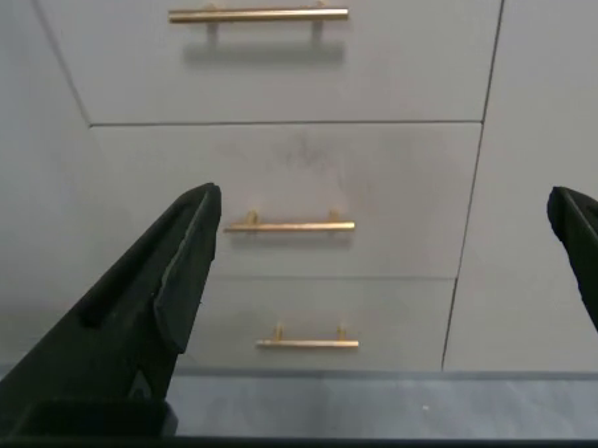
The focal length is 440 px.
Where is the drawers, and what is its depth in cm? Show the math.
Pixel: (284, 70)
Opposite edges: (60, 47), (491, 47)
Size in pixels = 491 - 60 = 431 px
Physical size ≈ 38.0 cm
Distance = focal length * physical size / size in pixels = 440 * 38.0 / 431 = 38.8 cm
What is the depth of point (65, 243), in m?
0.549
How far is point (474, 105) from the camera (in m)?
0.423
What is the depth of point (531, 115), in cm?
43.2
